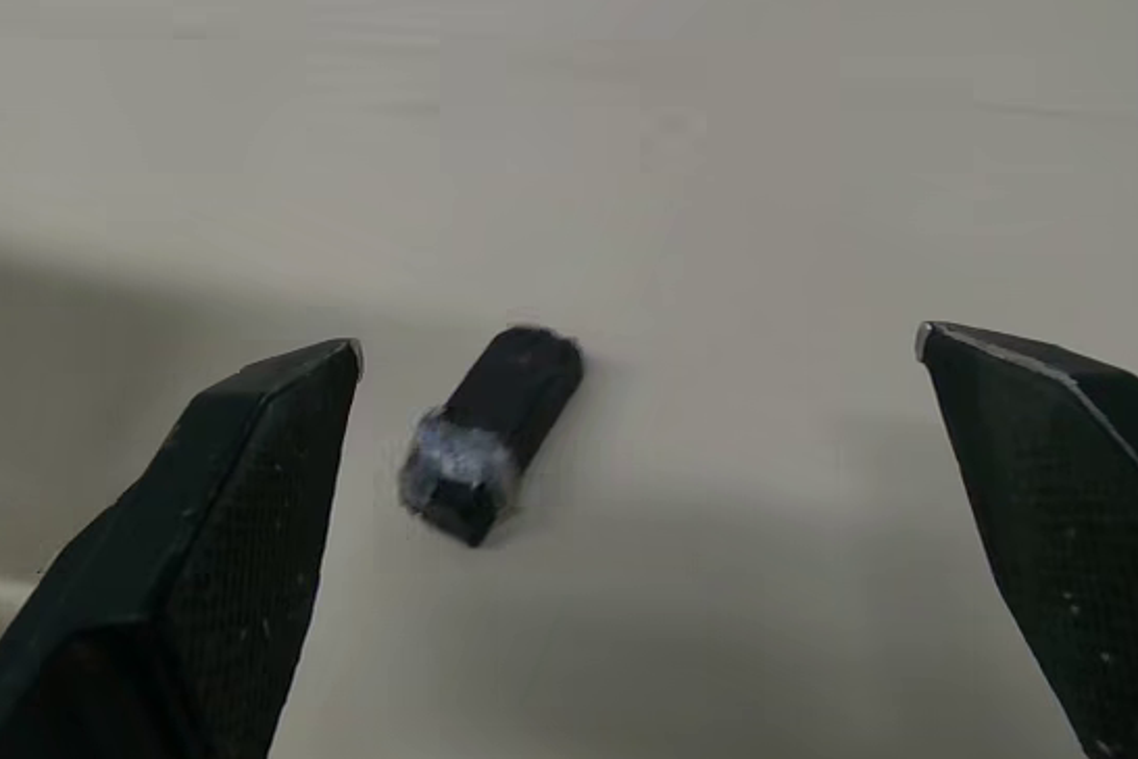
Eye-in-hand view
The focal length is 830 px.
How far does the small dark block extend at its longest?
~4.2 cm
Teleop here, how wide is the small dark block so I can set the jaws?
~1.9 cm
